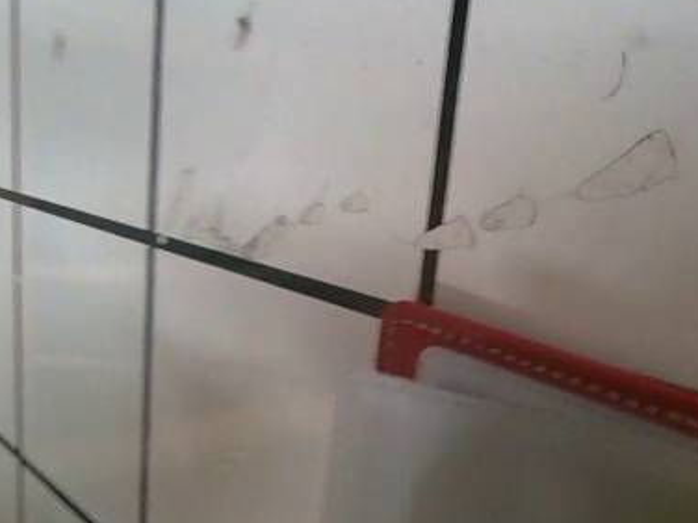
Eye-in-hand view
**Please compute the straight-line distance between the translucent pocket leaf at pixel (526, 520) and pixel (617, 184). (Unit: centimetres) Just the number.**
5.0

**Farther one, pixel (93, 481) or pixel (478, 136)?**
pixel (93, 481)

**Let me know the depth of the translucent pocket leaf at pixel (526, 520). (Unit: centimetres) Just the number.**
10.3

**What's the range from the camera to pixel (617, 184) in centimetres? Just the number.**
10.2

